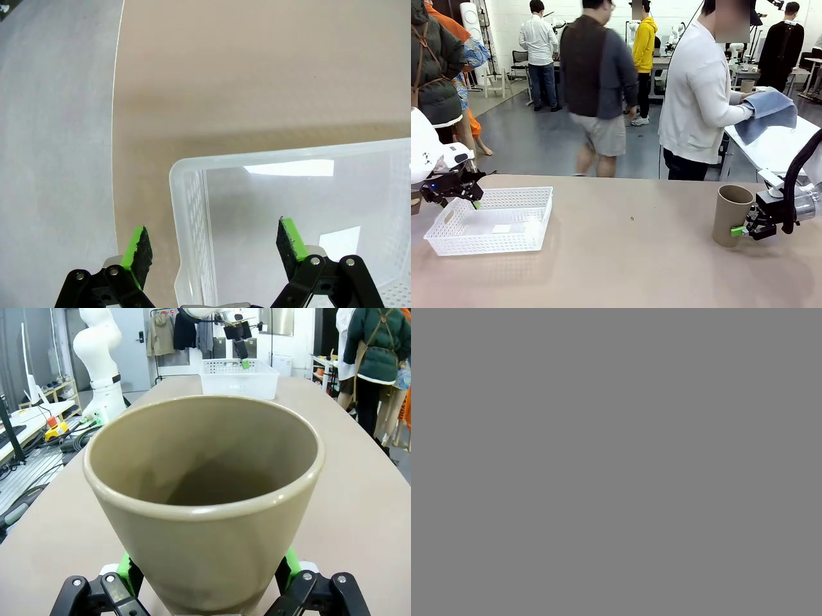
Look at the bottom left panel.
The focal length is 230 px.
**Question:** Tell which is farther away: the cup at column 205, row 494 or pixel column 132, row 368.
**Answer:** pixel column 132, row 368

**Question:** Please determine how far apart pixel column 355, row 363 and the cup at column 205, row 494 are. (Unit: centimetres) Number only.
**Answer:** 193.0

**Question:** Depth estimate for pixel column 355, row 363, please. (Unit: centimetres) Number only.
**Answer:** 141.6

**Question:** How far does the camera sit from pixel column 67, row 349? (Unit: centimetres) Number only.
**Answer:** 341.8

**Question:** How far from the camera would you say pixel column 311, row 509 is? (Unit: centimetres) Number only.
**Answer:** 25.9

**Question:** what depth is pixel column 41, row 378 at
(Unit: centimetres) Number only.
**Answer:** 245.7

